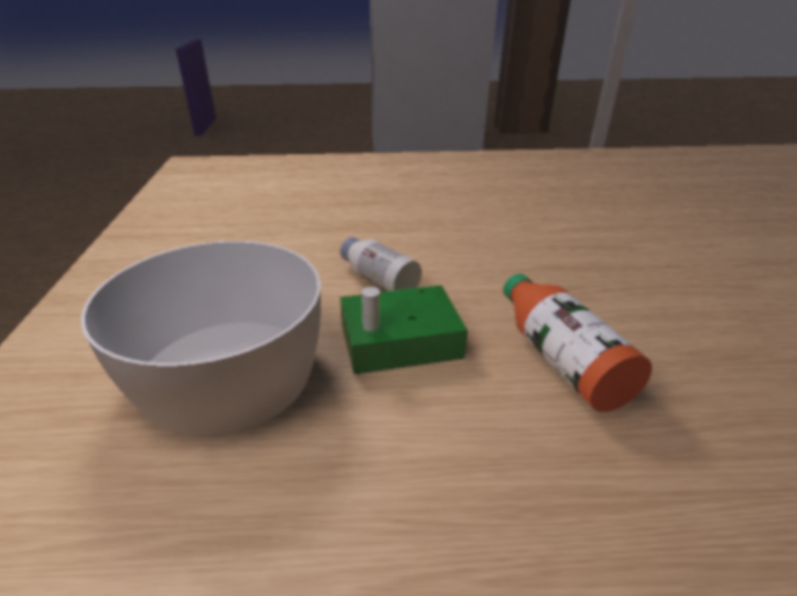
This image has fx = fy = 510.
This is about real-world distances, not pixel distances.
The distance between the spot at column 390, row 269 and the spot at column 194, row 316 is 20.7 centimetres.
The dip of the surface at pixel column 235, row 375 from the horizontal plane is 85°.
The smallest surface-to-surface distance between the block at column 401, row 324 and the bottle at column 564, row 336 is 5.4 centimetres.
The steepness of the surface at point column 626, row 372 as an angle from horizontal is 90°.
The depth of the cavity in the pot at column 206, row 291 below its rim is 8.5 centimetres.
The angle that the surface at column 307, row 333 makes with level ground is 84°.
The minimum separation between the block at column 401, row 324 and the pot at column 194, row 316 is 2.7 centimetres.
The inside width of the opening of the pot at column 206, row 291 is 18.1 centimetres.
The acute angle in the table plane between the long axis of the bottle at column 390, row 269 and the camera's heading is 44°.
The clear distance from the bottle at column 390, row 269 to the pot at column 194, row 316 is 10.5 centimetres.
